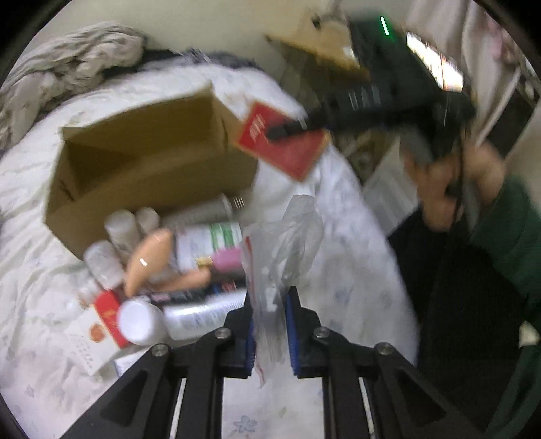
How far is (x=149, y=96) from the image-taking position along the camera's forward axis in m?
0.449

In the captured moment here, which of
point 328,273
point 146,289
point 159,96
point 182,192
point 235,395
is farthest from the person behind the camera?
point 159,96

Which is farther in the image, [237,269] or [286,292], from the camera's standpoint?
[237,269]

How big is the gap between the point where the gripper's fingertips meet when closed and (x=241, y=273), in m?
0.100

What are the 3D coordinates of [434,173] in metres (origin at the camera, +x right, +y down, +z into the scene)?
(0.129, -0.051, 0.123)

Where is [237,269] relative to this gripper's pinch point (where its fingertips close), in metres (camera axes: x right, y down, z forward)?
(-0.036, -0.001, 0.086)

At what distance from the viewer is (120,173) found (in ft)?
0.928

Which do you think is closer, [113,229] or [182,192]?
[113,229]

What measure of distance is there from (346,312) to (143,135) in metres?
0.421

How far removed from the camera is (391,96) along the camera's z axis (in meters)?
0.088

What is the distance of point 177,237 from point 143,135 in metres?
0.223

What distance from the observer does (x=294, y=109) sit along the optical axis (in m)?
0.500

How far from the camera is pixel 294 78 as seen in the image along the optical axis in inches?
38.74

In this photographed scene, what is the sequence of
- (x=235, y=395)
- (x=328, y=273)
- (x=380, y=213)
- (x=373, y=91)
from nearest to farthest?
(x=373, y=91) < (x=235, y=395) < (x=328, y=273) < (x=380, y=213)

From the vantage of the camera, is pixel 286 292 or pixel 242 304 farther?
pixel 242 304

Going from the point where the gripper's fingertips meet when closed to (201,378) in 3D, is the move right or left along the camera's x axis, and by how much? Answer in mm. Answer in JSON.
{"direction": "left", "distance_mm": 23}

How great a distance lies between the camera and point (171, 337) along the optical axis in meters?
0.162

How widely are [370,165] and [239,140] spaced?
1037mm

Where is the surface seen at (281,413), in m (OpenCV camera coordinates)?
(0.010, 0.179, 0.156)

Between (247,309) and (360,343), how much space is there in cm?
19.4

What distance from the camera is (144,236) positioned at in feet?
0.677

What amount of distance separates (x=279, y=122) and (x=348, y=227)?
209 mm

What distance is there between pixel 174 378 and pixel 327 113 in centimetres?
16.9

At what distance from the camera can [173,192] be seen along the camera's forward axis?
221mm

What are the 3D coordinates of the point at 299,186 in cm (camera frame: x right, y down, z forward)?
(4.4, -8.3, 32.9)

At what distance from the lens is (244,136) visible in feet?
0.601

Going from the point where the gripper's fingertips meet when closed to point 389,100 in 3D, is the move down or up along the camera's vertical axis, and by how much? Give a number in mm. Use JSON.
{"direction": "up", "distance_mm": 116}
